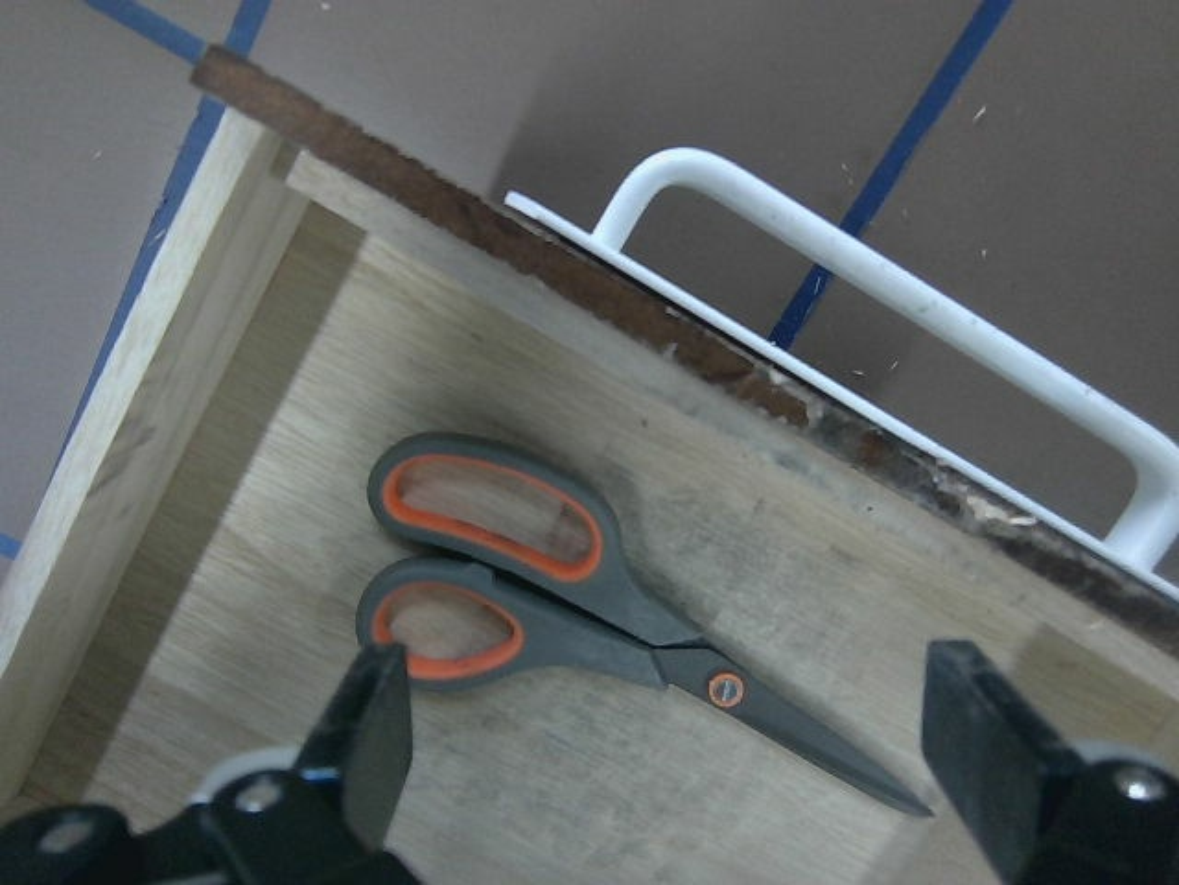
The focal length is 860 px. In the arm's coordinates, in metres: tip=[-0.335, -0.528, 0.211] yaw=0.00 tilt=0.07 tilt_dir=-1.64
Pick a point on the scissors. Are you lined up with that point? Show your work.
Scissors: pixel (535, 533)
Going straight down, the gripper lands at: (651, 480)
Offset right in the picture ≈ -0.034 m
Offset up in the picture ≈ -0.015 m
Picture right, in the arm's axes = (cos(yaw), sin(yaw)) = (cos(0.00), sin(0.00)) = (1.000, 0.000)
Picture up, in the arm's axes = (-sin(yaw), cos(yaw)) = (0.000, 1.000)
Move = offset right × picture right + offset up × picture up = -0.034 × (1.000, 0.000) + (-0.015) × (0.000, 1.000) = (-0.034, -0.015) m
Target = tip + move = (-0.335, -0.528) + (-0.034, -0.015) = (-0.369, -0.543) m
Length of the move = √((-0.034)² + (-0.015)²) = 0.037 m
Lined up (within 0.02 m)? 0.037 ≥ 0.02, so no
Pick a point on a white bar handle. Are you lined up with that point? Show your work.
White bar handle: pixel (1144, 530)
Going straight down, the gripper lands at: (651, 480)
Offset right in the picture ≈ 0.126 m
Offset up in the picture ≈ -0.004 m
Picture right, in the arm's axes = (cos(yaw), sin(yaw)) = (cos(0.00), sin(0.00)) = (1.000, 0.000)
Picture up, in the arm's axes = (-sin(yaw), cos(yaw)) = (0.000, 1.000)
Move = offset right × picture right + offset up × picture up = 0.126 × (1.000, 0.000) + (-0.004) × (0.000, 1.000) = (0.126, -0.004) m
Target = tip + move = (-0.335, -0.528) + (0.126, -0.004) = (-0.209, -0.532) m
Length of the move = √(0.126² + (-0.004)²) = 0.126 m
Lined up (within 0.02 m)? 0.126 ≥ 0.02, so no
